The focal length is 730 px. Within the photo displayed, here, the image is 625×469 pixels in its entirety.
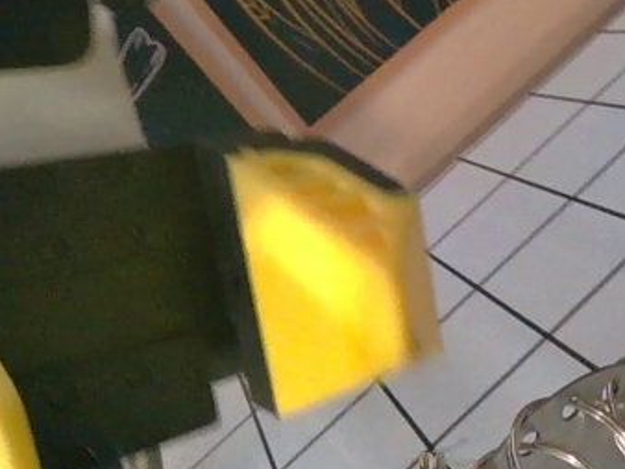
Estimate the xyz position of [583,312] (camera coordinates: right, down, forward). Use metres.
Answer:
(0.167, 0.049, 0.434)

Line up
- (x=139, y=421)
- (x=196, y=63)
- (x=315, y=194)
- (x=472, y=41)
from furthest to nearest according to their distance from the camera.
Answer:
(x=472, y=41)
(x=196, y=63)
(x=139, y=421)
(x=315, y=194)

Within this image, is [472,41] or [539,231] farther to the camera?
[472,41]

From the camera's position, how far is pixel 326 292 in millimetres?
131

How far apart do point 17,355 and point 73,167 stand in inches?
1.57

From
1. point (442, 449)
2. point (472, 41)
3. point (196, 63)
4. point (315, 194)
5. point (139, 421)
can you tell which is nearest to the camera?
point (315, 194)

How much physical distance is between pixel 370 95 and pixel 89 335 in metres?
0.62

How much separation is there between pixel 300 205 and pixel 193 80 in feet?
1.98

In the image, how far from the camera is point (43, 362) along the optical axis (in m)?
0.16

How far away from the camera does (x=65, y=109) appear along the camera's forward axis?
0.534ft

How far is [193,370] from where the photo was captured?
6.79 inches

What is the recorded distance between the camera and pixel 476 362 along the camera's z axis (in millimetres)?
470

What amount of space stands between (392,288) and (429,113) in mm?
681

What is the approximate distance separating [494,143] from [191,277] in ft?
1.90

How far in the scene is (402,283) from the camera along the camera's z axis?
0.11 metres

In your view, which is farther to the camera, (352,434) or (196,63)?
(196,63)

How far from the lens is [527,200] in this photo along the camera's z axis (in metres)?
0.58

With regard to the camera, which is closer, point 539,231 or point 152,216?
point 152,216

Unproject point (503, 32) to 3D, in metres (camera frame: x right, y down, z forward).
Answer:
(0.205, -0.217, 0.771)

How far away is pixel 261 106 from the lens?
2.398 feet

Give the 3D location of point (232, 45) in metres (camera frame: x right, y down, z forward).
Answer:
(-0.074, -0.178, 0.712)

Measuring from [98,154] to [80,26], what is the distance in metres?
0.03

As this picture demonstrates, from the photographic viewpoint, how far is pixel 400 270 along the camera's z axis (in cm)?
11.5
